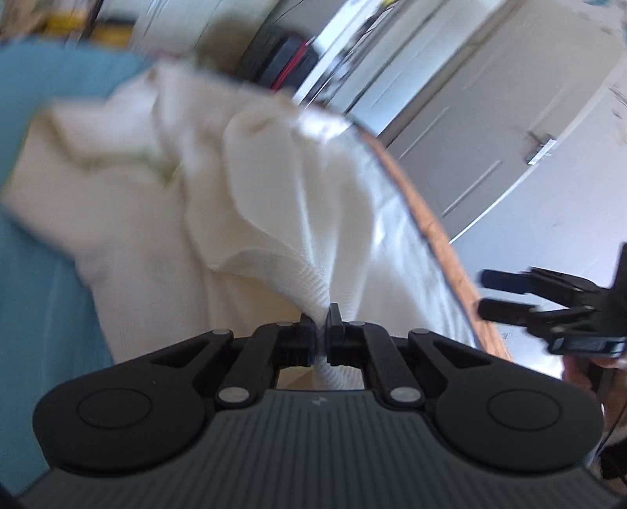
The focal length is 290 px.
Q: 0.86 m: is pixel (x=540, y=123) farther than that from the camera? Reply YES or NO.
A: YES
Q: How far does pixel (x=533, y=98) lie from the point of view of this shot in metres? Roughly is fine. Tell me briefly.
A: 1.2 m, roughly.
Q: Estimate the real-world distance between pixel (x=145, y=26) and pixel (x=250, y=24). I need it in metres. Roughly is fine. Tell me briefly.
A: 0.7 m
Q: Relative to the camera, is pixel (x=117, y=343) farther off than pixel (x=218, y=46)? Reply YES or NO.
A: NO
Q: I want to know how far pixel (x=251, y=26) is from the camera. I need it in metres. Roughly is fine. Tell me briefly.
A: Somewhere near 1.4 m.
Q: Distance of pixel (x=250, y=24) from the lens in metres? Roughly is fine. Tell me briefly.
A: Maybe 1.4 m.
